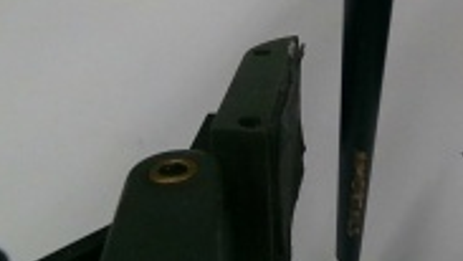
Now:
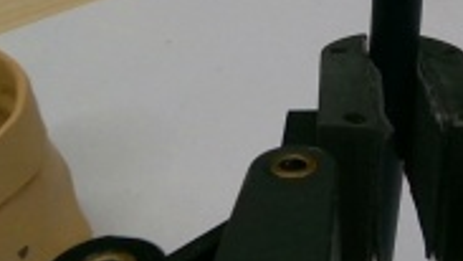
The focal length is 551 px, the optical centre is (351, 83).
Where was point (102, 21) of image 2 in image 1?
out of view
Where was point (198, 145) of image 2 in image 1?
out of view
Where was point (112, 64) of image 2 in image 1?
out of view
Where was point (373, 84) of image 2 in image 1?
on the gripper
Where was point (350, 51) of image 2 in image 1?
on the gripper
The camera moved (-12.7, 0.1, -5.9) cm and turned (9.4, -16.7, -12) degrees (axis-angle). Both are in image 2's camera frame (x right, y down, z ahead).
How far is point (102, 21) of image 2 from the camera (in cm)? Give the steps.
In image 1: out of view, so can't triangulate
Depth by eye ≈ 32.1 cm
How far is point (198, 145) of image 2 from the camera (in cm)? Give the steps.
In image 1: out of view, so can't triangulate
Depth by eye ≈ 24.3 cm
